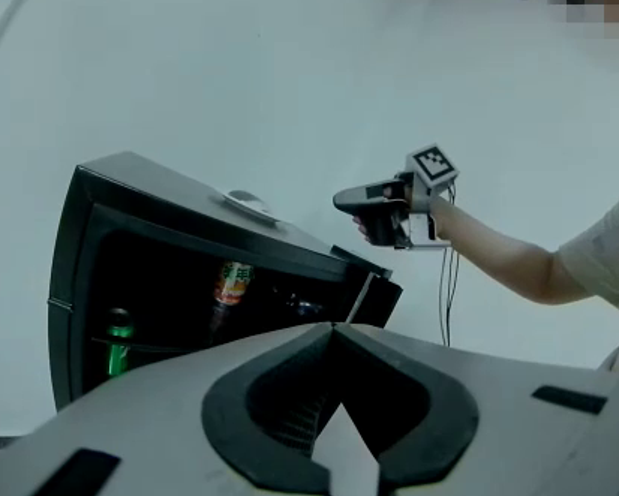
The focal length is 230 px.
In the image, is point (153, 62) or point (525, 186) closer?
point (153, 62)

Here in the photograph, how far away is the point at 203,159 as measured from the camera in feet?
1.629

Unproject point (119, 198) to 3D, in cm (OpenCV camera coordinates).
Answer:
(-13.8, -3.1, 13.6)

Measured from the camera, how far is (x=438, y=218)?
0.313m

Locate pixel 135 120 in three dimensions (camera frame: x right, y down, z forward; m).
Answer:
(-0.362, -0.246, 0.356)

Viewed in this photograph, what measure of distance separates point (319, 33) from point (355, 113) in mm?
315

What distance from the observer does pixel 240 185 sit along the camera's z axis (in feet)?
1.918

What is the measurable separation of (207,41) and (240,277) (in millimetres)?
521

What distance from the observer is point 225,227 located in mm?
195

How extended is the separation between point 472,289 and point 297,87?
2.543ft

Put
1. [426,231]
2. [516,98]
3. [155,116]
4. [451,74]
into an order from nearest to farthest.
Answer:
[426,231], [155,116], [516,98], [451,74]

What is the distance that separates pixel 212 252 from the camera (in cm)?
19.6

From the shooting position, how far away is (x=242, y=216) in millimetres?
300

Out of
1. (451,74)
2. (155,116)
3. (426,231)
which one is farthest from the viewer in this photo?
(451,74)

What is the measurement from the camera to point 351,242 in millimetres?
735

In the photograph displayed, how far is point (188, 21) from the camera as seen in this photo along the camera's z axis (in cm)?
30.9

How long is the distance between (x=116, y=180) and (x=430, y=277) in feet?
2.265

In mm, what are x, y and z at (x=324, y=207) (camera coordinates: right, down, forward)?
(53, -145, 801)

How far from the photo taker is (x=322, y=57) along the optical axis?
0.577 meters

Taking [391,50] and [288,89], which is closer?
[288,89]

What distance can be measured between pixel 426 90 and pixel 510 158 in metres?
0.386

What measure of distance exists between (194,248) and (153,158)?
387 millimetres

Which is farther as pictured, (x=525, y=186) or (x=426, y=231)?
(x=525, y=186)
